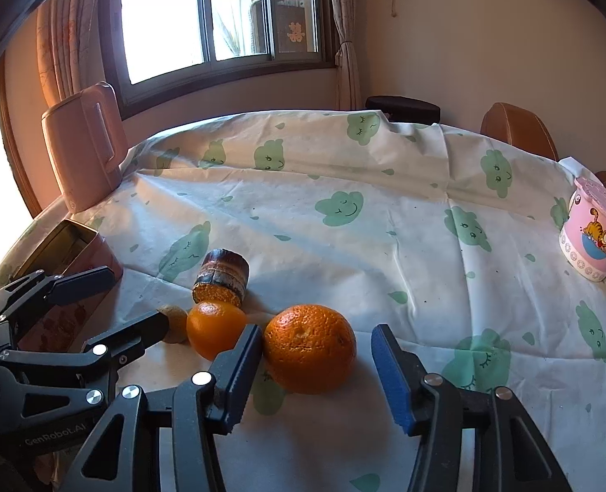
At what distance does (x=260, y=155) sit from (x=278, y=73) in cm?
153.8

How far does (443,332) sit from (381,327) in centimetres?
5.7

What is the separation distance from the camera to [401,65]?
1.726 metres

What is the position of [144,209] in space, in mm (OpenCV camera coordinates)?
(-208, -51, 284)

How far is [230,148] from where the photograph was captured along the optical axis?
1.078 ft

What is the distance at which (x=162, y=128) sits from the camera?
101.3cm

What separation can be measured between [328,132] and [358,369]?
272 mm

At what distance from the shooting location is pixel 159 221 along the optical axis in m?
0.254

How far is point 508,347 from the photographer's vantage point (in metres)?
0.111

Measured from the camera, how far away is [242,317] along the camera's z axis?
0.128 meters

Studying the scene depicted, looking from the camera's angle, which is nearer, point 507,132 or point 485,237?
point 485,237

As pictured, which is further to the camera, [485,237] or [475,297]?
[485,237]

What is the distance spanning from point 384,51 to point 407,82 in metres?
0.372

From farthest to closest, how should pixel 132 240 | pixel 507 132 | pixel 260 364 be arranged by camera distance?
pixel 507 132
pixel 132 240
pixel 260 364

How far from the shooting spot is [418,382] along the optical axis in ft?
0.224

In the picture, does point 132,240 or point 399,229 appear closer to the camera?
point 399,229

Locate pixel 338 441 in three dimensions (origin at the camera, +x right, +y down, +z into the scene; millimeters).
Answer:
(16, 94, 94)

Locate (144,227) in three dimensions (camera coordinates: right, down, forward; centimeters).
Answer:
(-18.3, -2.4, 25.0)

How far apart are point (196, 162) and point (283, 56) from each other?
1677 mm

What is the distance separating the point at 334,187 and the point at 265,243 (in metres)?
0.109

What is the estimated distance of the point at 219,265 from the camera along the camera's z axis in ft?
0.495

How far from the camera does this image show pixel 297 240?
20.7 cm

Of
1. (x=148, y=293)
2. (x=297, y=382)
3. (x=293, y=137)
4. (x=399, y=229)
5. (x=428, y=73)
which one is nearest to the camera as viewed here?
(x=297, y=382)
